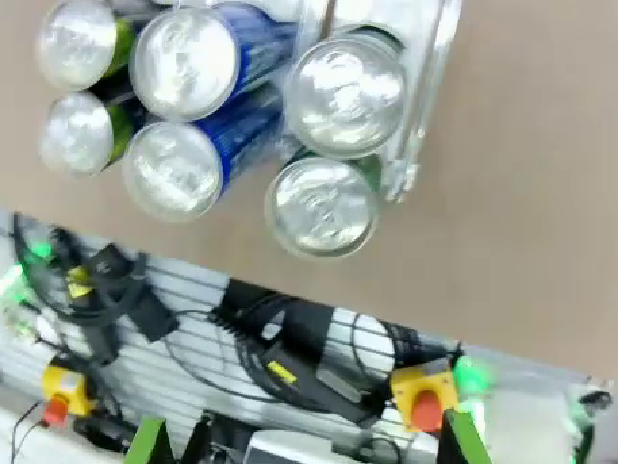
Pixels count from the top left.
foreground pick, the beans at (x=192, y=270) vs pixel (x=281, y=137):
not in view
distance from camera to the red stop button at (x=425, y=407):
0.52 m
